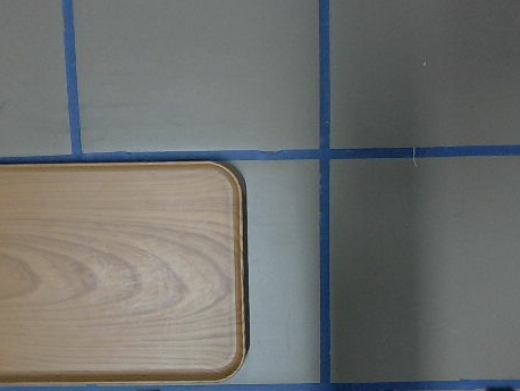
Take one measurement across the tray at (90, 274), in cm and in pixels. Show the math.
Actual size ≈ 22.7 cm
Opposite edges: (85, 163), (89, 384)
Size in the image = √((89 - 85)² + (384 - 163)²) = 221 px
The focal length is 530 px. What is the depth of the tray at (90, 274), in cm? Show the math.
Distance = focal length · actual size / size in the image = 530 · 22.7 / 221 = 54.4 cm
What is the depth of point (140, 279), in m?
0.528
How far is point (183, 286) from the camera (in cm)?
52.9
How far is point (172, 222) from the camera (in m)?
0.521
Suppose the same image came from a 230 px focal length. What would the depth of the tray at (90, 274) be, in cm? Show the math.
Distance = focal length · actual size / size in the image = 230 · 22.7 / 221 = 23.6 cm
